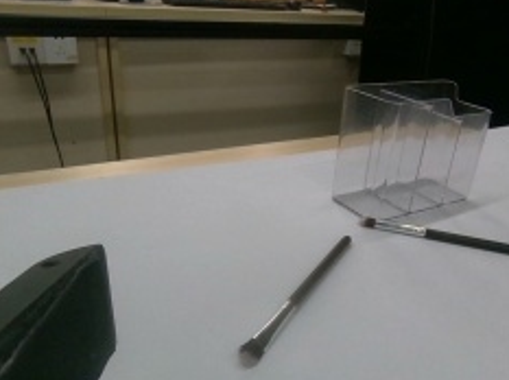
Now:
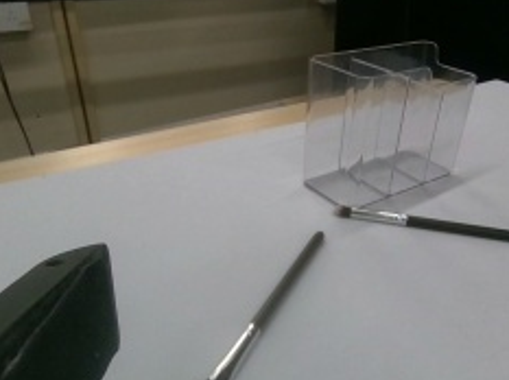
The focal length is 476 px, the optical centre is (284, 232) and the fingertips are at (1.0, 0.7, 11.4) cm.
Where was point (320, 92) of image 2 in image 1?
[350, 127]
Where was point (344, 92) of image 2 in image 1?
[372, 128]
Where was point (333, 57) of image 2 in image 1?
[365, 87]
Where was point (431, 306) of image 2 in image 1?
[446, 302]
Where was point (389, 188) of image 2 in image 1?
[410, 207]
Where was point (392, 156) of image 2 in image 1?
[412, 182]
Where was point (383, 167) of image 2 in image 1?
[404, 190]
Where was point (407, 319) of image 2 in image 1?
[425, 310]
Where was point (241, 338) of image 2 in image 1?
[280, 309]
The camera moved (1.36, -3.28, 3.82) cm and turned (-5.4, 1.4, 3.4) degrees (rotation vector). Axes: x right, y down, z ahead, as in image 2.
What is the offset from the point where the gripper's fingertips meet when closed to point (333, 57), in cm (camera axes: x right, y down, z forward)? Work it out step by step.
In image 1: (365, 87)
Lens distortion: small
Corrected for the turn = (365, 87) rotated by (5.4, -1.4, -3.4) degrees = (345, 33)
Parallax in y = 33 − 57 = -24 px
Pixels from centre = 33 − 232 = -199 px
Depth = (focal length × move down − pixels from centre × move ahead) ÷ parallax = (476 × (-3.28) − (-199) × 3.82) ÷ (-24) = (-1561.28 − (-760.18)) ÷ (-24) = -801.1 ÷ (-24) = 33.4 cm
Right of the camera = (x − centre x) × depth ÷ focal length = (333 − 284) × 33.4 ÷ 476 = 3.4 cm
Down from the camera = (y − centre y) × depth ÷ focal length = (57 − 232) × 33.4 ÷ 476 = -12.3 cm
Offset = (right, down, depth) − fingertips = (3.4, -12.3, 33.4) − (1.0, 0.7, 11.4) = (2.4, -13.0, 22.0) cm
Would the fingertips close on that exact spot? no
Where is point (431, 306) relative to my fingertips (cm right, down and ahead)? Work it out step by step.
In image 1: (446, 302)
Lens distortion: small
Corrected for the turn = (446, 302) rotated by (5.4, -1.4, -3.4) degrees = (434, 247)
Parallax in y = 247 − 306 = -59 px
Pixels from centre = 247 − 232 = 15 px
Depth = (focal length × move down − pixels from centre × move ahead) ÷ parallax = (476 × (-3.28) − 15 × 3.82) ÷ (-59) = (-1561.28 − 57.3) ÷ (-59) = -1618.58 ÷ (-59) = 27.4 cm
Right of the camera = (x − centre x) × depth ÷ focal length = (431 − 284) × 27.4 ÷ 476 = 8.5 cm
Down from the camera = (y − centre y) × depth ÷ focal length = (306 − 232) × 27.4 ÷ 476 = 4.3 cm
Offset = (right, down, depth) − fingertips = (8.5, 4.3, 27.4) − (1.0, 0.7, 11.4) = (7.5, 3.6, 16.0) cm
Would the fingertips close on that exact spot? no
